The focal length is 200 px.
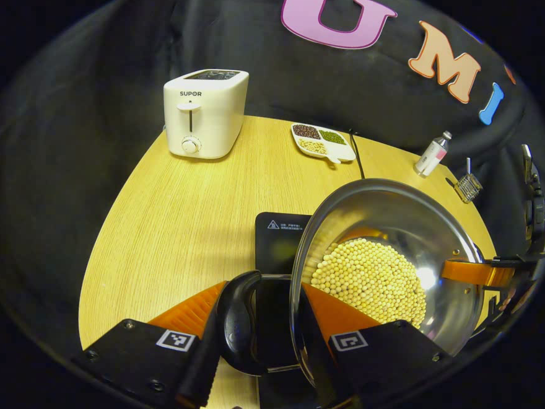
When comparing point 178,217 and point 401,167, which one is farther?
point 401,167

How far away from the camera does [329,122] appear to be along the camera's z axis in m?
0.570

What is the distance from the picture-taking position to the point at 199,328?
2.92 inches

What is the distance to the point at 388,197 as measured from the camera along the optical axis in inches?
7.16

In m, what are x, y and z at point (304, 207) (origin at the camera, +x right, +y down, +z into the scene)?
(0.052, 0.006, 0.322)

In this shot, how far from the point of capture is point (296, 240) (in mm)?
219

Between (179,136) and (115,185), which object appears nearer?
(179,136)

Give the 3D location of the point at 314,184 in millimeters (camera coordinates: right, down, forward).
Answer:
(80, -42, 367)

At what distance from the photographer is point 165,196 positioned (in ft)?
0.928

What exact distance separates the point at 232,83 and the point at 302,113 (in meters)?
0.347

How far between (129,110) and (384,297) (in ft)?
2.114

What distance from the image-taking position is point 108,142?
0.330 m

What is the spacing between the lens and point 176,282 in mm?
201

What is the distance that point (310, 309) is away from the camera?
0.312 ft

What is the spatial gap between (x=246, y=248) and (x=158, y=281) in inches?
4.97

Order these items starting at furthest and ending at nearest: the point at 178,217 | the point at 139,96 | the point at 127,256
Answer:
the point at 139,96
the point at 178,217
the point at 127,256

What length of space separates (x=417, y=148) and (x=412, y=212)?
63.4cm
